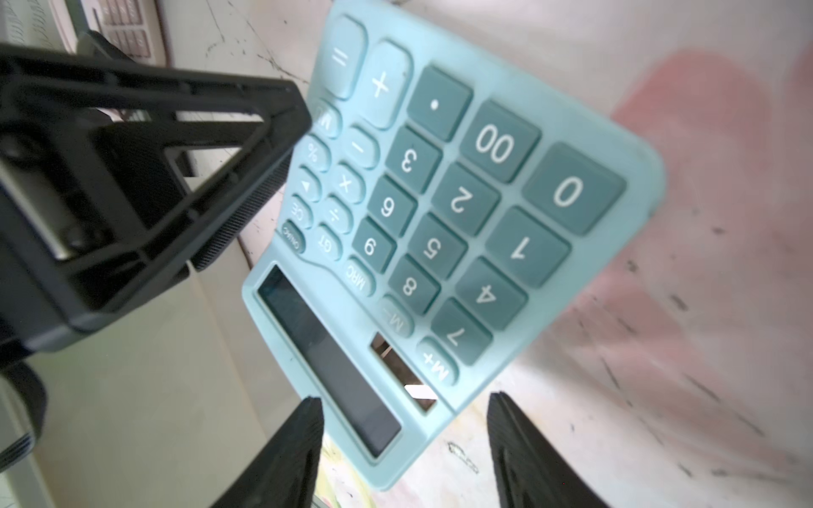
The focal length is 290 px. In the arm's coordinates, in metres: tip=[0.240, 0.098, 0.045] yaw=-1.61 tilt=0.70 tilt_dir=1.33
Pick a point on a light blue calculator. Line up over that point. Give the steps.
Light blue calculator: at (467, 193)
Spot straight below the gripper: (428, 385)
Offset right in the image ≈ 0.007 m
Offset up in the image ≈ 0.066 m
Image right, in the arm's axes = (cos(yaw), sin(yaw)) = (cos(-1.61), sin(-1.61)) = (-0.039, -0.999)
Image up, in the arm's axes = (-sin(yaw), cos(yaw)) = (0.999, -0.039)
Move = offset right * image right + offset up * image up = 0.007 * (-0.039, -0.999) + 0.066 * (0.999, -0.039) = (0.066, -0.010) m
New position = tip + move = (0.240, 0.098) + (0.066, -0.010) = (0.306, 0.088) m
Length of the move = sqrt(0.066^2 + (-0.010)^2) = 0.067 m
Lined up before moving (within 0.02 m)? 0.067 >= 0.02, so no
